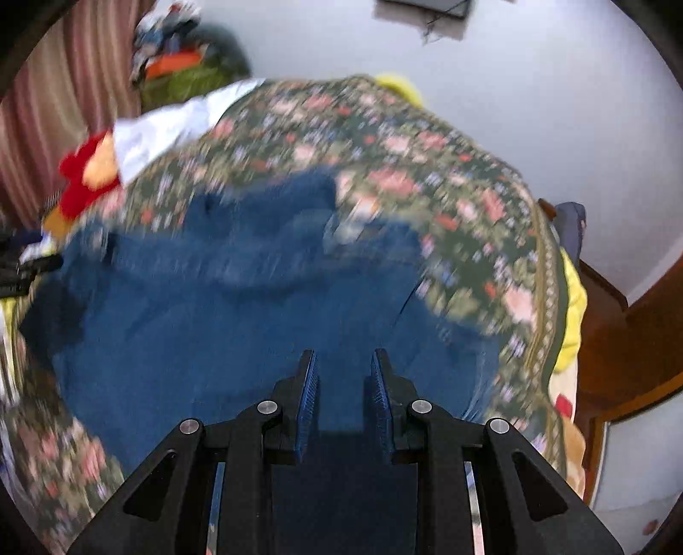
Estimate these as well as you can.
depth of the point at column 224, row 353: 183 mm
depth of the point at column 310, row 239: 201 mm
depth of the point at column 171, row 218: 296 mm
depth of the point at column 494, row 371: 161 mm
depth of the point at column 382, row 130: 459 mm
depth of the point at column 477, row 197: 331 mm
